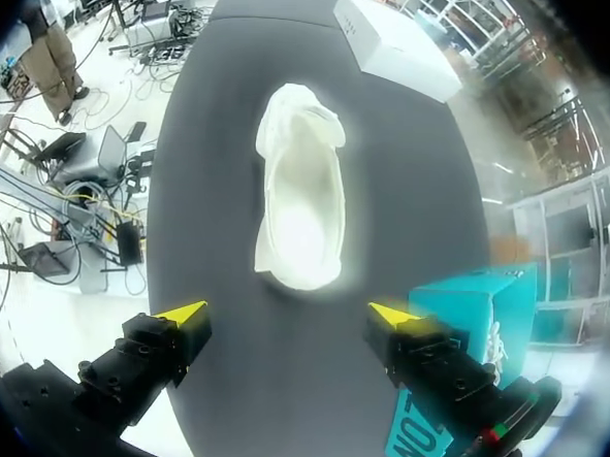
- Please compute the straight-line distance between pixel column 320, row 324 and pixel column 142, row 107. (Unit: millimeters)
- 1561 mm
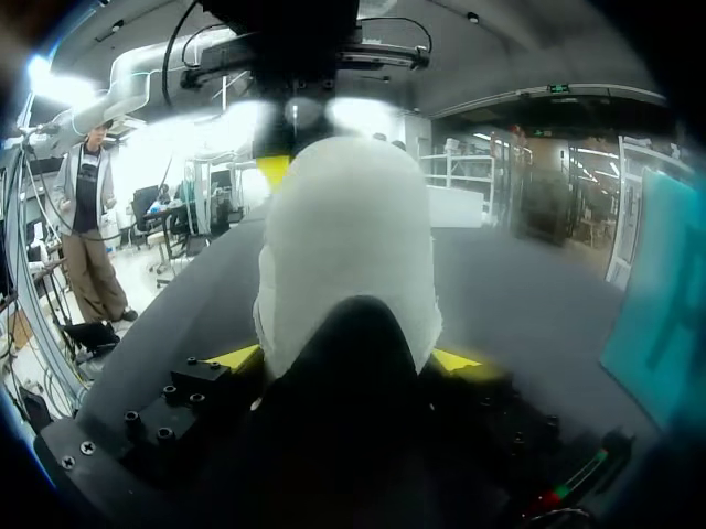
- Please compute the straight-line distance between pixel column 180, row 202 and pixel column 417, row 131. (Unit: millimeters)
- 4874 mm
